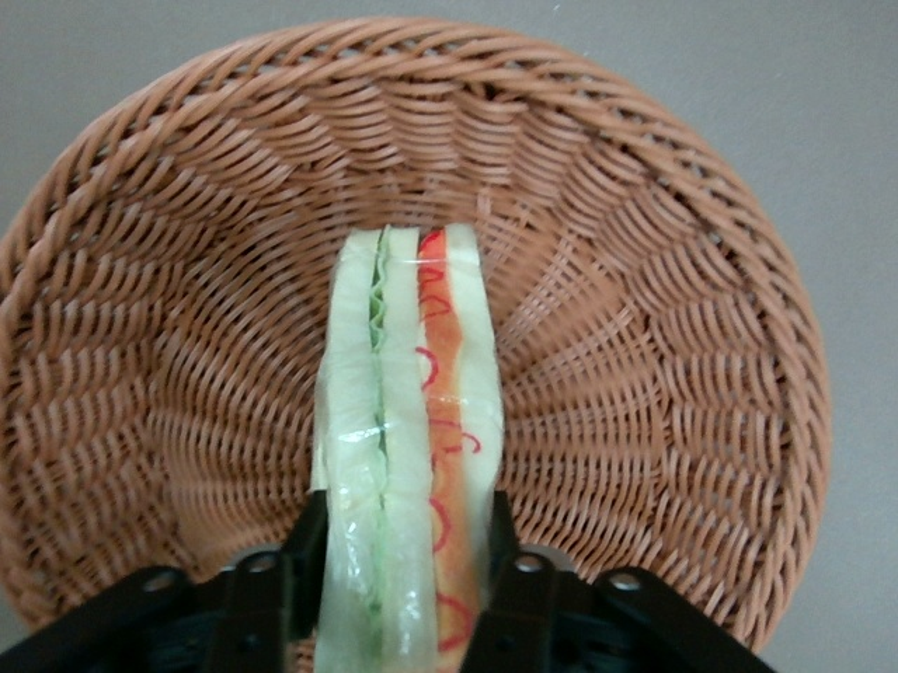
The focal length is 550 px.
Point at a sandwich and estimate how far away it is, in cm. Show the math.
Pixel: (414, 422)
Endpoints: (313, 448), (503, 448)
Apparent size = 503 - 313 = 190 px
Real size ≈ 5.3 cm
Depth = focal length · real size / apparent size = 550 · 5.3 / 190 = 15.3 cm
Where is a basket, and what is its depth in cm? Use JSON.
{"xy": [632, 281], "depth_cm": 20.8}
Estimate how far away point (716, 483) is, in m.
0.210
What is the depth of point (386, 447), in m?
0.143
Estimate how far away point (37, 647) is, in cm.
9.1
